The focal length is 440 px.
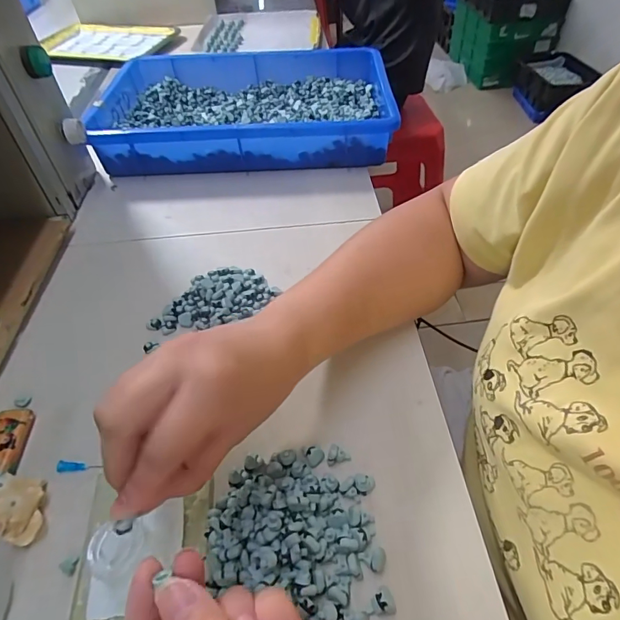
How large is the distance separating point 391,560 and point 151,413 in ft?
0.510

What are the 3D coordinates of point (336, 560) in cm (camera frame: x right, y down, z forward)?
(1.5, 14.0, 25.1)

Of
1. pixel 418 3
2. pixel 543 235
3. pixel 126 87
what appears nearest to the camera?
pixel 543 235

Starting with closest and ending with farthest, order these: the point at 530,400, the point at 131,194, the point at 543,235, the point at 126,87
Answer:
the point at 530,400 < the point at 543,235 < the point at 131,194 < the point at 126,87

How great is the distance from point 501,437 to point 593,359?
7.2cm

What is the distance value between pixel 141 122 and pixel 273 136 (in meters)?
0.227

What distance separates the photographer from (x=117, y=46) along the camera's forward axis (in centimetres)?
88.0

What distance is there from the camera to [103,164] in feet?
1.755

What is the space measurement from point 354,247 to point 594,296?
0.162 meters

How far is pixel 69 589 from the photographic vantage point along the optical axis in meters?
0.251

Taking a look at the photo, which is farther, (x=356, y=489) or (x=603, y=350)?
(x=356, y=489)

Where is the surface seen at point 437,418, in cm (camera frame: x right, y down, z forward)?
(9.0, 7.6, 30.6)

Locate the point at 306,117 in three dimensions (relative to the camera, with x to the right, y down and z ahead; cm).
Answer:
(-0.5, -27.3, 60.6)

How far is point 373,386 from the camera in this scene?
314 millimetres

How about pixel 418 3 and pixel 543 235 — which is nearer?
pixel 543 235

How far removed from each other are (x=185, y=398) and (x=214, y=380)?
15 millimetres

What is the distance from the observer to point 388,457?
11.31 inches

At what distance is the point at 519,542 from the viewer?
24.6 cm

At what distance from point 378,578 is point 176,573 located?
0.113 meters

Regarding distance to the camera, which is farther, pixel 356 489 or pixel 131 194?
pixel 131 194

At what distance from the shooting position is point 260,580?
0.766 ft

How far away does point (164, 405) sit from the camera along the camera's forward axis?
0.203 metres

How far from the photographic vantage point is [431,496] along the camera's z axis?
0.885 ft
